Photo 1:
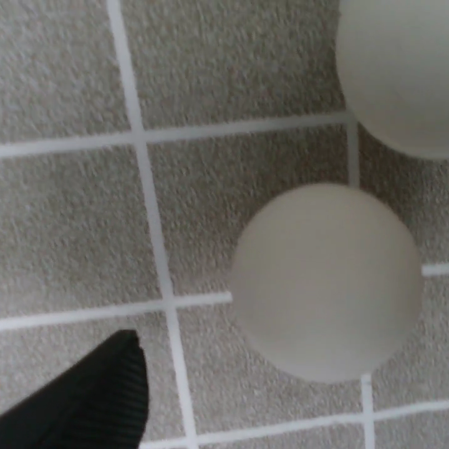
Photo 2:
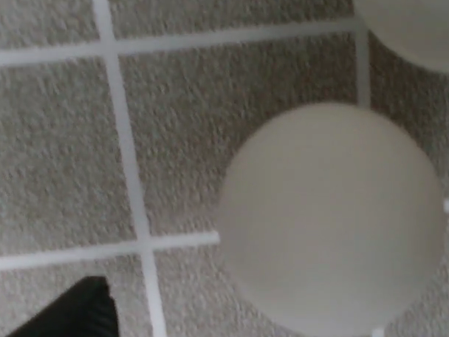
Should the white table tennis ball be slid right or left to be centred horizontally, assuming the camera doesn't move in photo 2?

left

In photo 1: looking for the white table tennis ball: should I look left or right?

right

